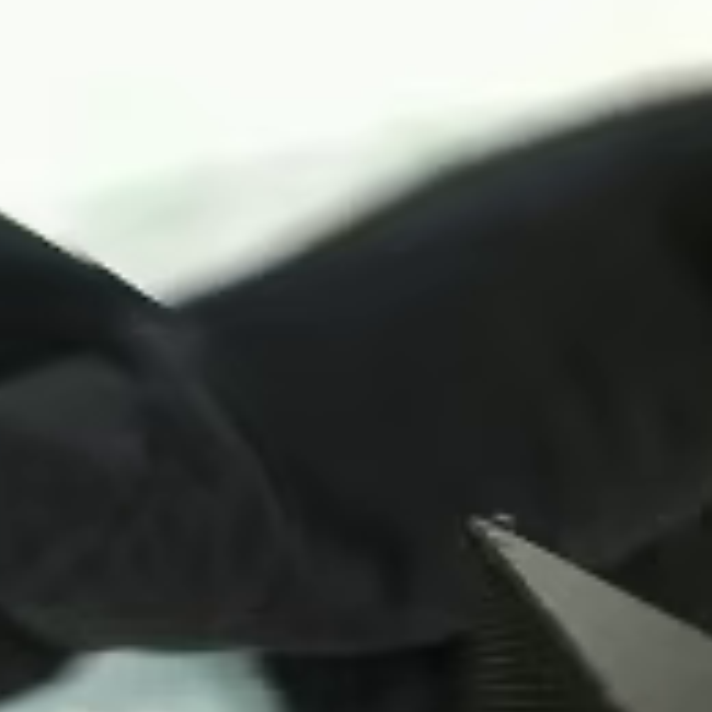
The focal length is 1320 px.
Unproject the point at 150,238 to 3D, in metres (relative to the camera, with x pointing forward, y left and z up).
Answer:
(0.307, 0.048, 0.028)

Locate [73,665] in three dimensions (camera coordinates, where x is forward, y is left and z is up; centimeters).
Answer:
(30.3, 6.6, -7.3)

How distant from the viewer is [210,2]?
1.024ft

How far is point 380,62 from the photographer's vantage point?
341 millimetres

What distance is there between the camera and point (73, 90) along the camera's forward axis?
293mm

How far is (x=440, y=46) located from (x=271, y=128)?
0.188 ft

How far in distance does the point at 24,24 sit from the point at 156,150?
0.042 meters

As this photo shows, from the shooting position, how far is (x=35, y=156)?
0.289m

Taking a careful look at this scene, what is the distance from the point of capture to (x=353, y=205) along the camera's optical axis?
0.339m

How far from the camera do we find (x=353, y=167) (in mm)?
339

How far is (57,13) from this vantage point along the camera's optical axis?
290 mm

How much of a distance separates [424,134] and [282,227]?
5.1cm

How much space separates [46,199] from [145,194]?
0.081ft

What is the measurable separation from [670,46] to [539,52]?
0.051 m

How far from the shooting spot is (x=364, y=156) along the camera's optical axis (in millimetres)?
341

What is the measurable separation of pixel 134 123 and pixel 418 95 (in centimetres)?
8.3

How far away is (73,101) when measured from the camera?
0.294m

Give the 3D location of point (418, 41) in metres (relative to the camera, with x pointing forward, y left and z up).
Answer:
(0.347, -0.016, 0.082)
